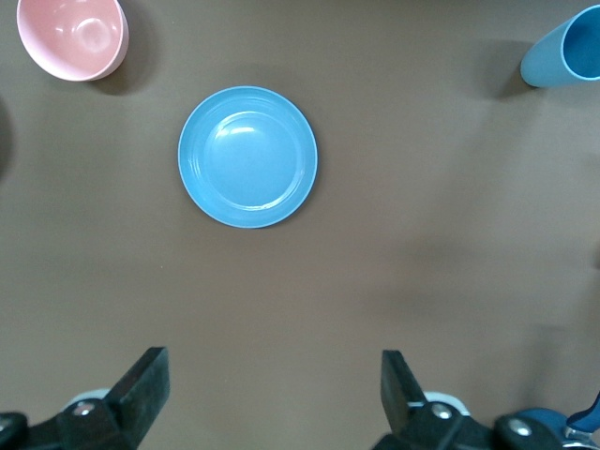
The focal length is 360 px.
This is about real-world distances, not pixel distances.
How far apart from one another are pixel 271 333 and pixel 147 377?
476mm

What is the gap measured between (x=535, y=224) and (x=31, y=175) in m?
0.773

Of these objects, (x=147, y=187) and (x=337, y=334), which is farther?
(x=337, y=334)

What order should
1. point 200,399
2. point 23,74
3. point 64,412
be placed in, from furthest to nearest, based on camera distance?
point 200,399
point 23,74
point 64,412

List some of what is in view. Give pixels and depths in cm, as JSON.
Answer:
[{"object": "blue plate", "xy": [248, 157], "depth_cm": 53.4}]

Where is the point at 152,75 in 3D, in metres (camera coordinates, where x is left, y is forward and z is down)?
(0.216, 0.520, -0.218)

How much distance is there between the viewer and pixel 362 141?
0.530m

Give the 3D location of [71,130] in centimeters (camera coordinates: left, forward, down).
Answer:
(34.4, 53.6, -14.3)

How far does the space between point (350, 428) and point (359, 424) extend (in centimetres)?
1.8

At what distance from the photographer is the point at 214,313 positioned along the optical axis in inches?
23.05

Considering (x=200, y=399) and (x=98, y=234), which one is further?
(x=200, y=399)

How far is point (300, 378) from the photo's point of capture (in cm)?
60.3

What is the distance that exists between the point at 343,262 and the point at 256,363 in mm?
224

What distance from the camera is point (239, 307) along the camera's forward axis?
582 millimetres

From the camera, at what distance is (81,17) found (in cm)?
49.6

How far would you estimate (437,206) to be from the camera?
0.544 m

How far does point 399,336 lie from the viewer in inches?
23.01

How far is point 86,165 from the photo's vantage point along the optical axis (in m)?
0.546
